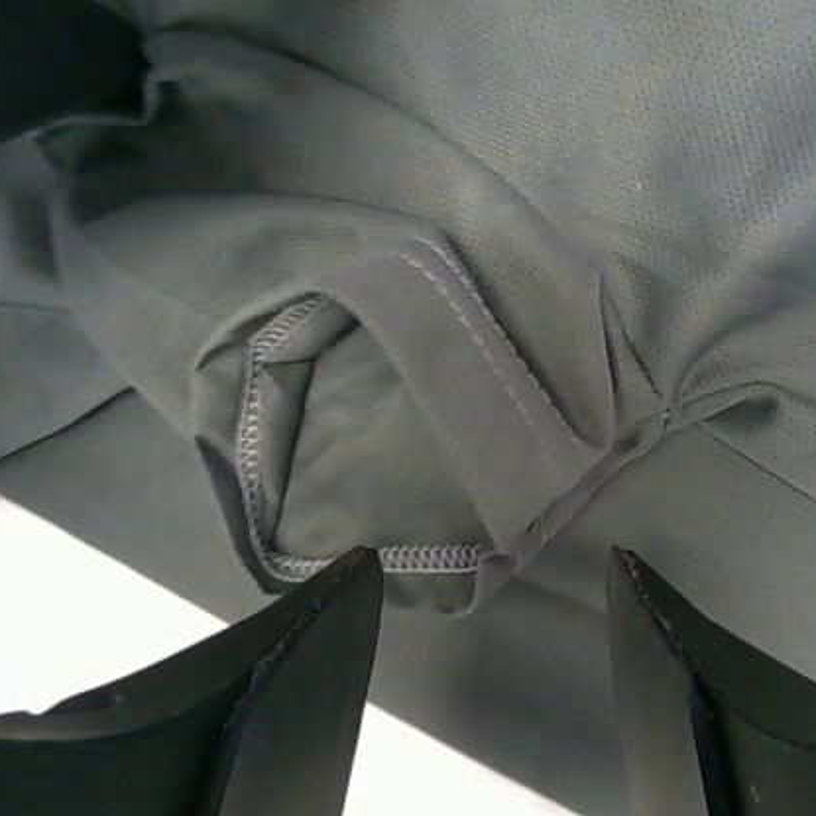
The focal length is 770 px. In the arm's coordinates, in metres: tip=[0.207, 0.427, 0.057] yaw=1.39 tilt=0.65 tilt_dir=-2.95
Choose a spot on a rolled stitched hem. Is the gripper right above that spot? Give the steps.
Rolled stitched hem: pixel (427, 557)
Spot straight below the gripper: (543, 508)
Offset right in the picture ~ -0.031 m
Offset up in the picture ~ -0.016 m
Picture right, in the arm's axes = (cos(yaw), sin(yaw)) = (cos(1.39), sin(1.39)) = (0.180, 0.984)
Picture up, in the arm's axes = (-sin(yaw), cos(yaw)) = (-0.984, 0.180)
Move = offset right * picture right + offset up * picture up = -0.031 * (0.180, 0.984) + (-0.016) * (-0.984, 0.180) = (0.010, -0.033) m
New position = tip + move = (0.207, 0.427) + (0.010, -0.033) = (0.217, 0.394) m
Length of the move = sqrt(0.010**2 + (-0.033)**2) = 0.034 m
Lined up (within 0.02 m)? 0.034 >= 0.02, so no
